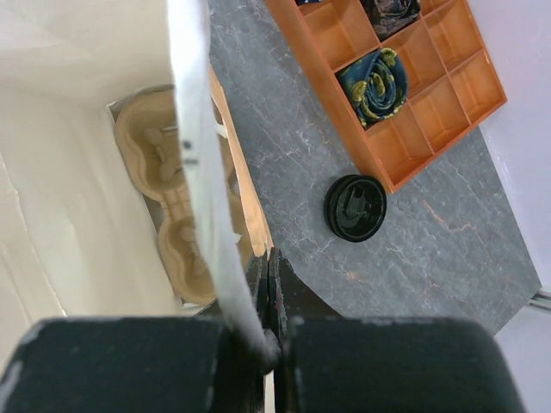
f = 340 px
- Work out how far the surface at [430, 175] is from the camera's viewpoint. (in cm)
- 52.9 cm
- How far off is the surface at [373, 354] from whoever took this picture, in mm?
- 32 mm
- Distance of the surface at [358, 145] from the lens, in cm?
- 44.6 cm
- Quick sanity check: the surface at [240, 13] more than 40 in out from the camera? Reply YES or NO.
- NO
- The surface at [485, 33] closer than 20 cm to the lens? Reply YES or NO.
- NO
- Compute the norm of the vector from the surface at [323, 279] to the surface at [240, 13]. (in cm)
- 36.3 cm
